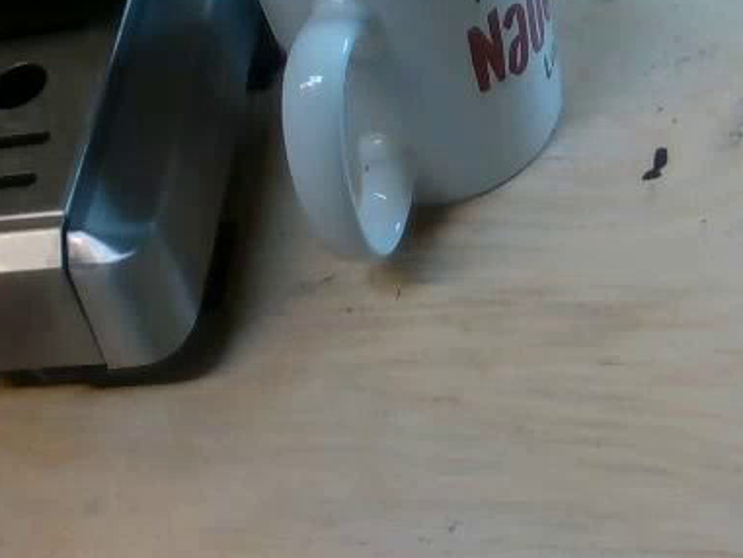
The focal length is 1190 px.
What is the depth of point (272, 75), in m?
0.411
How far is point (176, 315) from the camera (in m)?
0.335
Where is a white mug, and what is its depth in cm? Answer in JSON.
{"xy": [406, 2], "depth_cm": 30.0}
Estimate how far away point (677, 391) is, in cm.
31.1
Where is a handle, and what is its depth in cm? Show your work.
Position in the image: (353, 192)
Opposite edges: (308, 20), (374, 259)
Apparent size = sqrt((374 - 308)**2 + (259 - 20)**2) = 248 px
True size ~ 6.5 cm
Distance from the camera = focal length * true size / apparent size = 1190 * 6.5 / 248 = 31.2 cm
